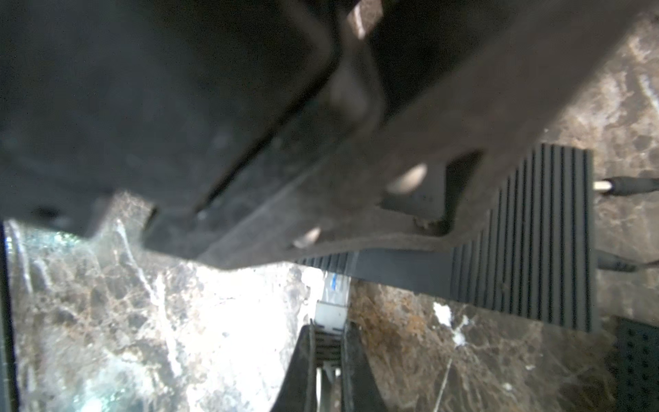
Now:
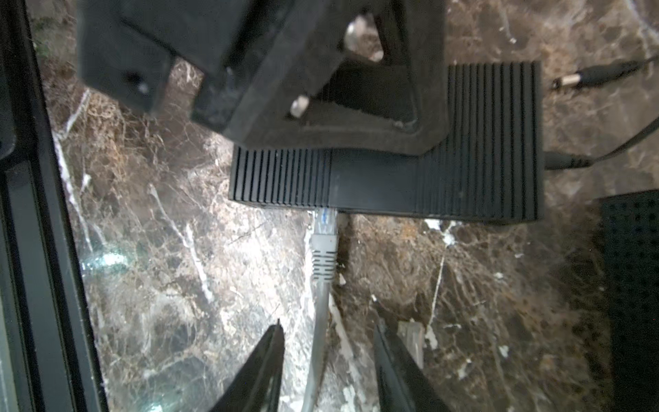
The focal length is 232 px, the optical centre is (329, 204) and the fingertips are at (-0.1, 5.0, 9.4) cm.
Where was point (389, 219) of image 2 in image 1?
[396, 306]
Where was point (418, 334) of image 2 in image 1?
out of view
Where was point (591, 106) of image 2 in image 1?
[616, 216]
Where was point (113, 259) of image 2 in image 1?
[57, 305]
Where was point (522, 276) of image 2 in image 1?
[531, 391]
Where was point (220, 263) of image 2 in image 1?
[194, 329]
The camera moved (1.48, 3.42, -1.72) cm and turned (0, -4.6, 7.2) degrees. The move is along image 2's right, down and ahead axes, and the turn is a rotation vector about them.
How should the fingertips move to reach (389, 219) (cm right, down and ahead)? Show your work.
In image 1: (396, 306)
Lens distortion: small
Corrected for the turn = (396, 306) rotated by (0, 4.6, -7.2) degrees = (429, 298)
Shift in y = 298 - 219 = 79 px
Pixels from centre = 298 - 204 = 94 px
Depth = (focal length * move down - pixels from centre * move ahead) / shift = (232 * 3.42 - 94 * (-1.72)) / 79 = (793.44 - (-161.68)) / 79 = 955.12 / 79 = 12.1 cm
Right of the camera = (x - centre x) * depth / focal length = (389 - 329) * 12.1 / 232 = 3.1 cm
Down from the camera = (y - centre y) * depth / focal length = (219 - 204) * 12.1 / 232 = 0.8 cm
From the fingertips = (right, down, depth) - fingertips = (3.1, 0.8, 12.1) - (-0.1, 5.0, 9.4) = (3.2, -4.2, 2.7) cm
Between the fingers? no
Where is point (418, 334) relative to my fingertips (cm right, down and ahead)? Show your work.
In image 1: out of view, so can't triangulate
Depth by eye: about 11.3 cm
Right of the camera: about 4.4 cm
Down from the camera: about 6.0 cm
From the fingertips = (right, down, depth) - fingertips = (4.4, 6.0, 11.3) - (-0.1, 5.0, 9.4) = (4.5, 1.0, 1.9) cm
Between the fingers? maybe
